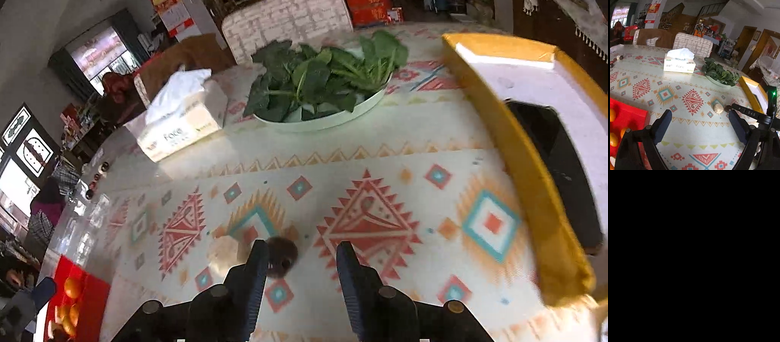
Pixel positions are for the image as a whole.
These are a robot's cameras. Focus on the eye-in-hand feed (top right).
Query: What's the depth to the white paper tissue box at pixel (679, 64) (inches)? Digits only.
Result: 12.7
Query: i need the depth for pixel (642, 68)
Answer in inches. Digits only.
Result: 12.1
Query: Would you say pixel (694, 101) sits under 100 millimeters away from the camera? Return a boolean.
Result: False
